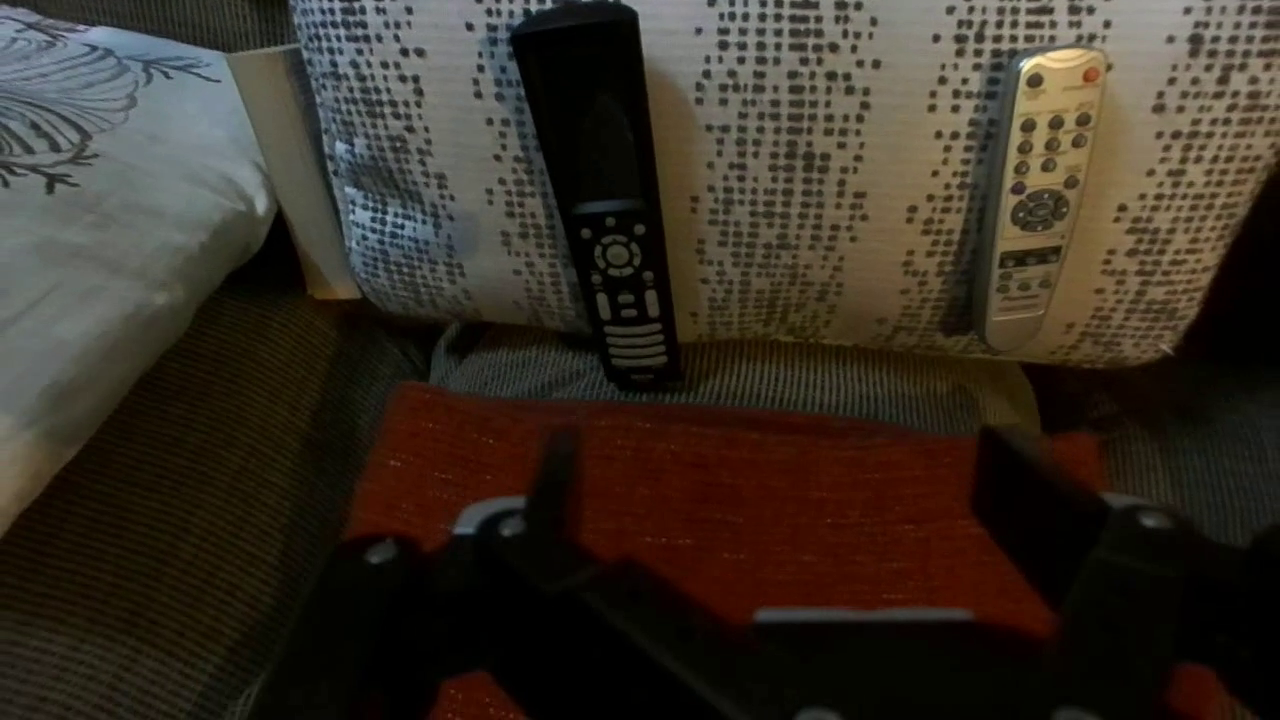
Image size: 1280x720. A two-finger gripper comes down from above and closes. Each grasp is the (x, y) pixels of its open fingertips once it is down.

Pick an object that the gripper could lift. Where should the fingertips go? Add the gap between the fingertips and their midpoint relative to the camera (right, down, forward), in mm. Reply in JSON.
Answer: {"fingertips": [[961, 219], [1088, 208]], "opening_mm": 68, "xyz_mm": [208, -83, 401]}

